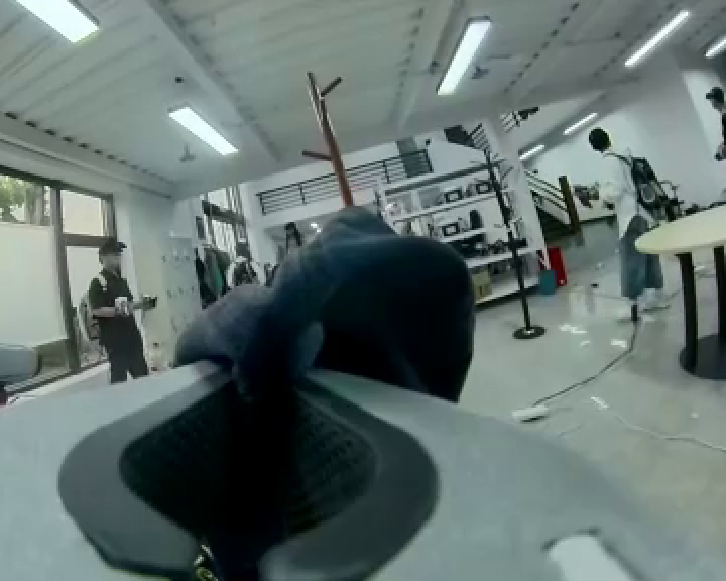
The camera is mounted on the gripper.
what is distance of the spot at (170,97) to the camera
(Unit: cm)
Roughly 195.5cm

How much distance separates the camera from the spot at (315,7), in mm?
Roughly 1536mm

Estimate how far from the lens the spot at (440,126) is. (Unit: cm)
Roughly 394.7cm

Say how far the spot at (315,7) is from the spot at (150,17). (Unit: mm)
Roughly 1166mm

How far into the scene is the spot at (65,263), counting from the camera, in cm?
Roughly 226.4cm

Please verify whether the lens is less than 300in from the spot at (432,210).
Yes

